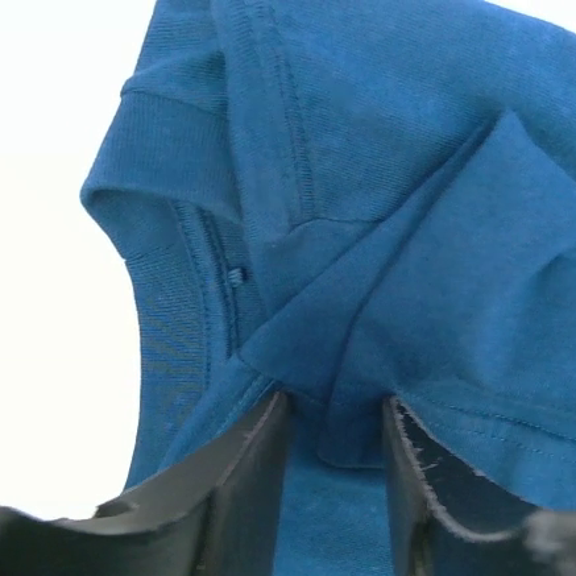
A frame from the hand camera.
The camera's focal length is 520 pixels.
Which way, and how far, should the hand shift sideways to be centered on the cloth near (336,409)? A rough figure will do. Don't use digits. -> Right: one millimetre.
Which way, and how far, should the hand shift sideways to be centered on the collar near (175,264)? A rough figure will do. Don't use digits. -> Left: forty-two millimetres.
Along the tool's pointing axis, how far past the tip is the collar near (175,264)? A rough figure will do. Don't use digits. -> Twenty-three millimetres.
